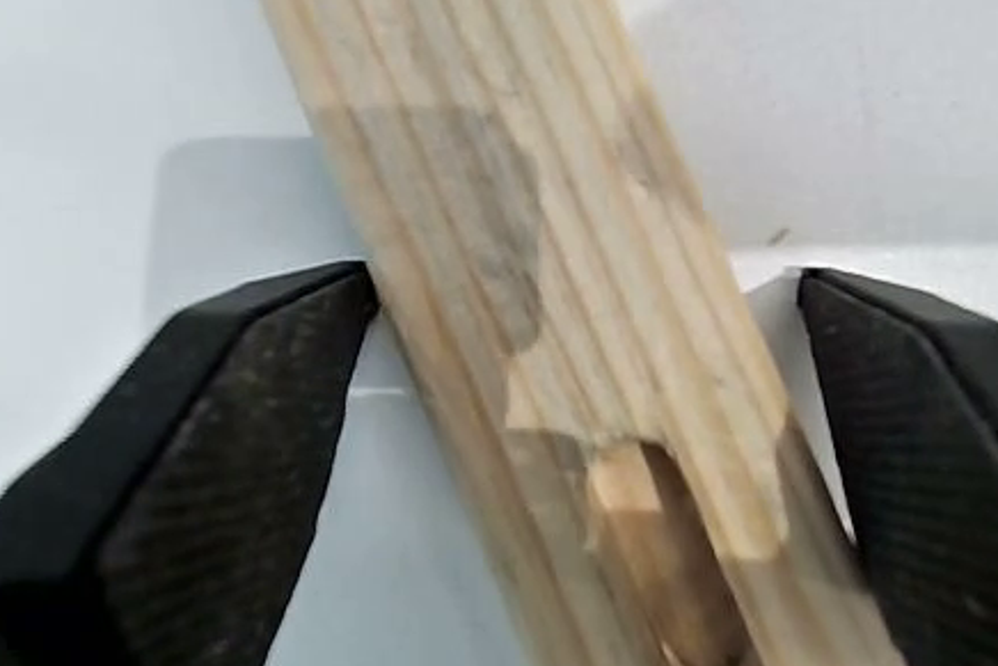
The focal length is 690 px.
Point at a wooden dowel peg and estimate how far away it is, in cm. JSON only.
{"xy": [685, 623], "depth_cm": 7.9}
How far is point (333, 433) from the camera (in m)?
0.087
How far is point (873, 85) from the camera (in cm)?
10.6
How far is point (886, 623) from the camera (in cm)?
7.6
